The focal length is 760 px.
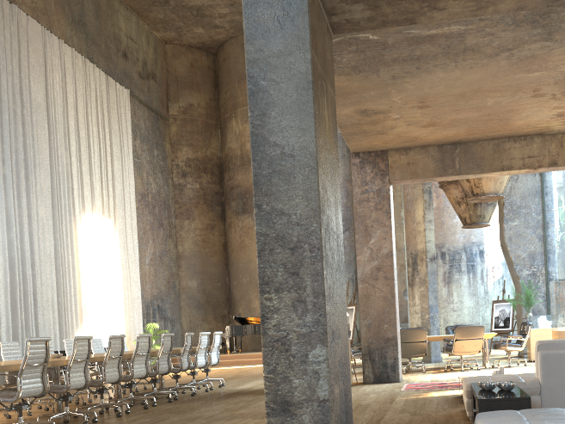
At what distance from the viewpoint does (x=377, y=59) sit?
868 centimetres

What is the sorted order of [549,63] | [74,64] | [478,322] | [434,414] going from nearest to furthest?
[434,414] < [549,63] < [74,64] < [478,322]

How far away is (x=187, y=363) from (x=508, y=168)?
6070 mm

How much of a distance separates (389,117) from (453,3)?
16.6 ft

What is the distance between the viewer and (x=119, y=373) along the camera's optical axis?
31.5 feet

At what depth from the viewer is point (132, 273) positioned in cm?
2308

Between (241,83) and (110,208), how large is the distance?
8.23 m

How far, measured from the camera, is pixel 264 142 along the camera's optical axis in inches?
203

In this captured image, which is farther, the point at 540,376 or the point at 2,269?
the point at 2,269

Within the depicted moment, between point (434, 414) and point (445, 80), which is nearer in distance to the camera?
point (434, 414)

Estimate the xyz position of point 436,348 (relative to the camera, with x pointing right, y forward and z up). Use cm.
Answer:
(376, 1809, -330)

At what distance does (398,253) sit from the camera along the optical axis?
19418 mm

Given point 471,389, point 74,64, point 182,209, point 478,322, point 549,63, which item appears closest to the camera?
point 471,389

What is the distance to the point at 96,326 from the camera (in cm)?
2031

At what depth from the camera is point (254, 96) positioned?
5.21 meters

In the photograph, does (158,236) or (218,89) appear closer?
(158,236)

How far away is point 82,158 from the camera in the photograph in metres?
20.8

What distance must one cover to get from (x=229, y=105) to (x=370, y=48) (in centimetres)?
2058

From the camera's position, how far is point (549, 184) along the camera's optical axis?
2628cm

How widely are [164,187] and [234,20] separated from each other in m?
6.08

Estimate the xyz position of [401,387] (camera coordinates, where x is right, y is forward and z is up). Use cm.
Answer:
(180, 1119, -264)

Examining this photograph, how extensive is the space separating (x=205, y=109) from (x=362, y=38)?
2161 centimetres

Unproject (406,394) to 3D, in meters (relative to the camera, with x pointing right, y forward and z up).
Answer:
(1.68, 9.98, -2.45)
